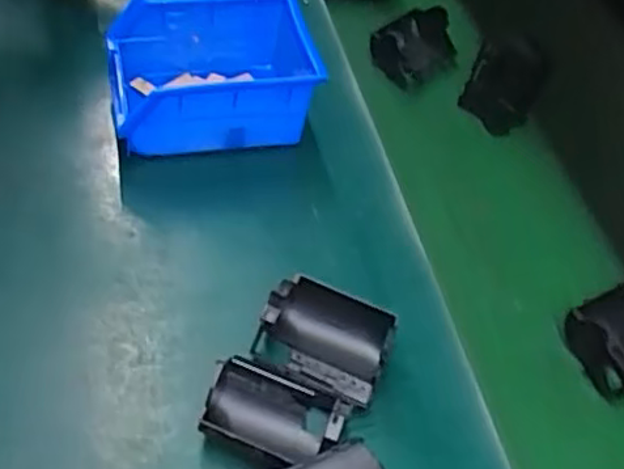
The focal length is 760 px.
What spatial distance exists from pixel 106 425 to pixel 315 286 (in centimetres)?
14.1

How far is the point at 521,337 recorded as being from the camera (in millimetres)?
511

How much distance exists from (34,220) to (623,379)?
376mm

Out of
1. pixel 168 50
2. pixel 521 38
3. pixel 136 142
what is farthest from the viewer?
pixel 521 38

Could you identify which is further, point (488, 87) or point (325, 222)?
point (488, 87)

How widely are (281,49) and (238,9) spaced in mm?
51

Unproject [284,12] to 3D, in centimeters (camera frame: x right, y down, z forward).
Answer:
(-2.1, -16.7, 56.7)

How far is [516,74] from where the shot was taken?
613 mm

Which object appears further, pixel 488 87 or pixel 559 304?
pixel 488 87

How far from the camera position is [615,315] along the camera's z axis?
502 mm

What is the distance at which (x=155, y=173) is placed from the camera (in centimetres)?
52.4

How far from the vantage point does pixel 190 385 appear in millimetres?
428

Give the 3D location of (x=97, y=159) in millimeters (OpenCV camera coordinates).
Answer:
(-152, -53, 527)

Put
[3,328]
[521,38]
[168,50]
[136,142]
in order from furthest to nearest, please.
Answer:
1. [521,38]
2. [168,50]
3. [136,142]
4. [3,328]

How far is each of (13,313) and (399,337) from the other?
0.229 m

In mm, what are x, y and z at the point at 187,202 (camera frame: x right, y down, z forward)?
(-85, -22, 514)

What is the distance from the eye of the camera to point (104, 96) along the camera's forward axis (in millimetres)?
574

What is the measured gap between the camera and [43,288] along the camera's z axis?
45.2 cm

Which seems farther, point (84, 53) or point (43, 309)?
point (84, 53)

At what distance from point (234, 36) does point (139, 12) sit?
75 mm

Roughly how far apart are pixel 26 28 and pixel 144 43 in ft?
0.490

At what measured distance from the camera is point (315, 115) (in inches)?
22.85

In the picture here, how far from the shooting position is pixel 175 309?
45.7cm
